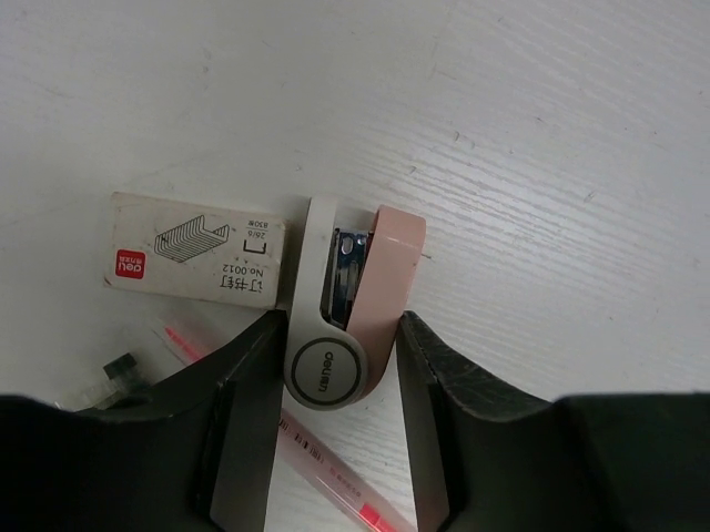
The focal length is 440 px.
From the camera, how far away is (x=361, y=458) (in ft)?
0.52

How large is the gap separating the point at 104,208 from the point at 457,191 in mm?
121

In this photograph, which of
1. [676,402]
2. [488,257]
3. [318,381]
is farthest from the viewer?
[488,257]

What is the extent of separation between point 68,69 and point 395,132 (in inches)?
4.32

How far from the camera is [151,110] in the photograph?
0.14 m

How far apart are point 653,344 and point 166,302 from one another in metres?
0.18

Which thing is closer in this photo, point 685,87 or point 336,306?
point 336,306

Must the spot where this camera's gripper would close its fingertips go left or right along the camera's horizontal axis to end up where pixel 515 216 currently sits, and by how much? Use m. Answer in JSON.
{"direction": "right", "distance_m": 0.063}

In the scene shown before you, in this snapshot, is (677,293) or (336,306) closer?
(336,306)

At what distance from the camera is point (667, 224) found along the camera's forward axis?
16.2cm

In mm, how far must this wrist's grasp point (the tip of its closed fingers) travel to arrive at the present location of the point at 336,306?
16

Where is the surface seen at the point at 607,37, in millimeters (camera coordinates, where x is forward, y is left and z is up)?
(155, -90, 85)

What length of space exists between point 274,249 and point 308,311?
0.89 inches

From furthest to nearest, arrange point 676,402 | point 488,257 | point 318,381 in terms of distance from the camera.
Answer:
point 488,257 > point 318,381 > point 676,402

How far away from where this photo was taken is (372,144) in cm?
15.1

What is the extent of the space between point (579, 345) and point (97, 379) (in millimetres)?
175

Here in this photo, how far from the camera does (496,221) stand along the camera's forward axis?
157mm

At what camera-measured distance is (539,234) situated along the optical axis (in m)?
0.16

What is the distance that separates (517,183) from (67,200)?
15.5 cm

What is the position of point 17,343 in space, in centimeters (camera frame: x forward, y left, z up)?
(14.5, 11.6, -2.4)

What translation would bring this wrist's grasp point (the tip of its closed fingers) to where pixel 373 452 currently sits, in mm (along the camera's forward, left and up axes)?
(10, -11, -50)

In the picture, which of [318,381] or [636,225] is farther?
[636,225]

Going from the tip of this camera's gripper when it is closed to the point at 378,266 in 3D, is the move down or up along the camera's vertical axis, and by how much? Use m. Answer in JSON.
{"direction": "up", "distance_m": 0.018}

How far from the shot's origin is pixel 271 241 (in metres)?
0.14

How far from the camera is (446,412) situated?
71 mm

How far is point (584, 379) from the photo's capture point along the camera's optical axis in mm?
164

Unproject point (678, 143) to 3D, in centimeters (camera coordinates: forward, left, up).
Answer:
(16.0, -11.9, 4.8)
